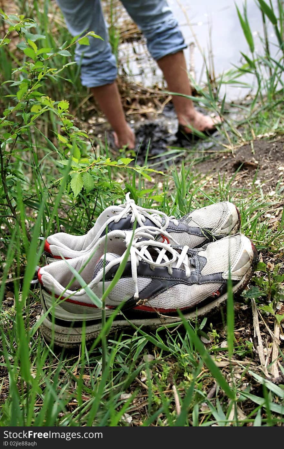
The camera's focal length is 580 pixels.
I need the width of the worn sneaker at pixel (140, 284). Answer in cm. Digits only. 12.3
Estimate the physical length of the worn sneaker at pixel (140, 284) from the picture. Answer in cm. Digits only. 28.1
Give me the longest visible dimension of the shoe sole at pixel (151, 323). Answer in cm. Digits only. 27.9
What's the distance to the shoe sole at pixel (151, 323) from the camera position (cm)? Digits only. 74.5
